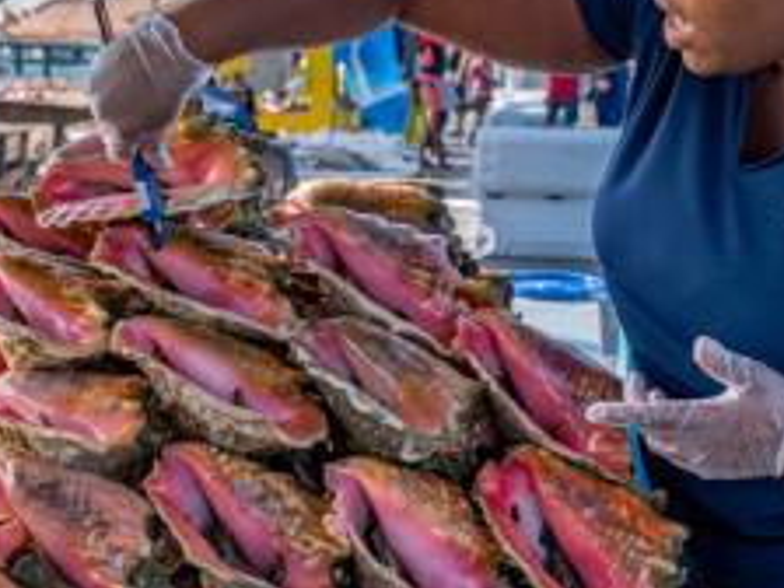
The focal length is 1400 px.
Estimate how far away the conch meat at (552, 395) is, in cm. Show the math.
Edge pixels: (451, 341), (628, 443)
True size ≈ 27.0 cm
Apparent size = √((628 − 451)² + (443 − 341)²) = 204 px
Depth = focal length × true size ÷ apparent size = 1400 × 27.0 ÷ 204 = 185.3 cm
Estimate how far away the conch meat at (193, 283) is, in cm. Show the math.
Edge pixels: (89, 253), (297, 316)
True size ≈ 29.2 cm
Apparent size = √((297 − 89)² + (316 − 253)²) = 217 px
Depth = focal length × true size ÷ apparent size = 1400 × 29.2 ÷ 217 = 188.4 cm
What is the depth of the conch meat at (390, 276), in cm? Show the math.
Edge pixels: (285, 210), (458, 318)
True size ≈ 28.6 cm
Apparent size = √((458 − 285)² + (318 − 210)²) = 204 px
Depth = focal length × true size ÷ apparent size = 1400 × 28.6 ÷ 204 = 196.3 cm
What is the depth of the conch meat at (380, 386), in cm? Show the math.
Edge pixels: (290, 341), (493, 442)
True size ≈ 28.9 cm
Apparent size = √((493 − 290)² + (442 − 341)²) = 227 px
Depth = focal length × true size ÷ apparent size = 1400 × 28.9 ÷ 227 = 178.2 cm
